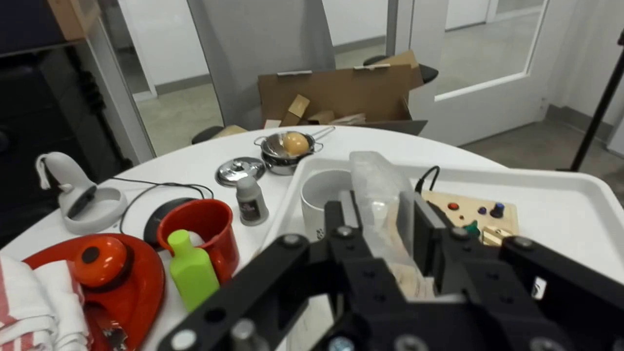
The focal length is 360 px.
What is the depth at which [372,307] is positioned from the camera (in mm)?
85

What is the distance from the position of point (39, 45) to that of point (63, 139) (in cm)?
22.1

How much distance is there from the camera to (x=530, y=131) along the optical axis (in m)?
2.449

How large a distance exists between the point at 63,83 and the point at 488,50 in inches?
102.31

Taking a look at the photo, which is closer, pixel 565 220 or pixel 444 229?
pixel 444 229

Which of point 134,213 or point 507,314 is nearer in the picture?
point 507,314

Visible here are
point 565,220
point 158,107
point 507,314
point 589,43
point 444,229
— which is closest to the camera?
point 507,314

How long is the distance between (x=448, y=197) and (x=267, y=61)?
2.613 feet

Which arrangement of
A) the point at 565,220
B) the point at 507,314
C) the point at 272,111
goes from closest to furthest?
the point at 507,314, the point at 565,220, the point at 272,111

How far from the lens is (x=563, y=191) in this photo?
53.9 cm

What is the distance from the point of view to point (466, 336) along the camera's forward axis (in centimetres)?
8.4

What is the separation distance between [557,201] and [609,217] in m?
0.061

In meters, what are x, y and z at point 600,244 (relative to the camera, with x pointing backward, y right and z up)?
(-0.455, 0.368, -0.087)

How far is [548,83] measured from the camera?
237.7cm

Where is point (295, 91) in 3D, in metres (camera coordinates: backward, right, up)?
(-1.079, -0.048, 0.255)

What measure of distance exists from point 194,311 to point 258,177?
566 mm

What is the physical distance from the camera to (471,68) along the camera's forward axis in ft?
8.083

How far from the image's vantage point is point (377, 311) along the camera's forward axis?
0.083 metres

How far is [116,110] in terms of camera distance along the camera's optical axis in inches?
49.32

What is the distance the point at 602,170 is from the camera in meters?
2.070

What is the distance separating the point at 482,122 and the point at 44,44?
7.560ft

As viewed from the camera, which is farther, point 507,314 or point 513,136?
point 513,136

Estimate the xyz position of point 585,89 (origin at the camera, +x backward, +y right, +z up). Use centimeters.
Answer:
(-223.7, 171.3, 54.1)
